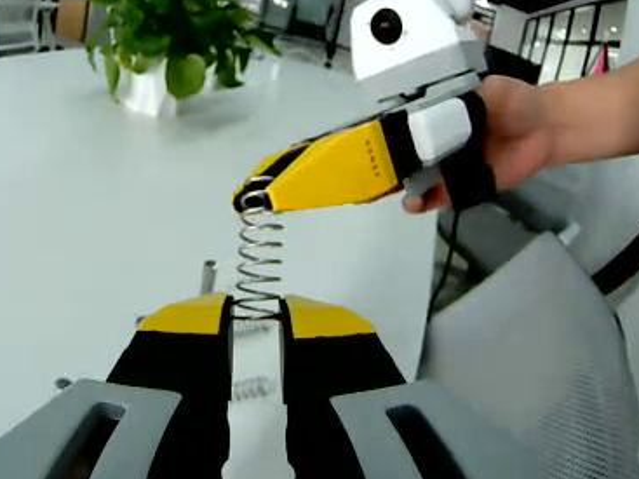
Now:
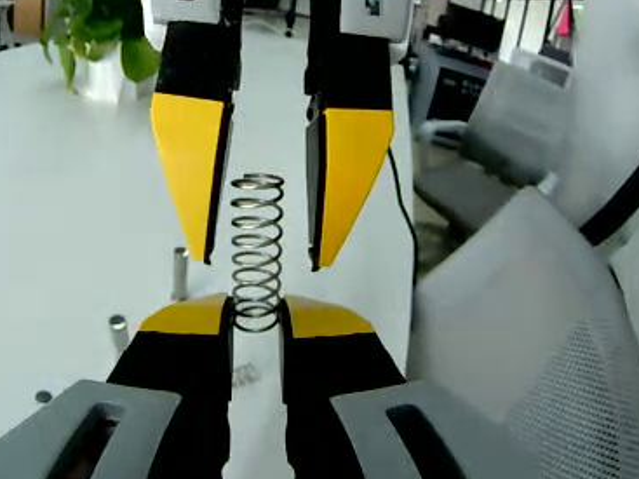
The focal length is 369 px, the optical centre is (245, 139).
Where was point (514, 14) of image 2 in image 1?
[551, 59]
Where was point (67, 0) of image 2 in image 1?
[116, 11]
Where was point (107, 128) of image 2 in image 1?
[146, 139]
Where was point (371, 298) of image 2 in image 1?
[385, 327]
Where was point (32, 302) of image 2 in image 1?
[58, 295]
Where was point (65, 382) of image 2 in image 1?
[81, 373]
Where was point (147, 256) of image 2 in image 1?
[174, 265]
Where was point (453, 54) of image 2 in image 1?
hidden
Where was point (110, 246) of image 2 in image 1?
[140, 251]
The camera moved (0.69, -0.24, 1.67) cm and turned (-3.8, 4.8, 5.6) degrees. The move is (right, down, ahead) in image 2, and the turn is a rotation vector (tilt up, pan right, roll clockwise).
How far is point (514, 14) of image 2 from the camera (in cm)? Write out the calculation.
In image 1: (551, 59)
Lens distortion: too large to triangulate
Estimated depth ≈ 401.1 cm
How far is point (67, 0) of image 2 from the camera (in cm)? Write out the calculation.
In image 1: (116, 11)
Lens distortion: too large to triangulate
Estimated depth ≈ 62.7 cm
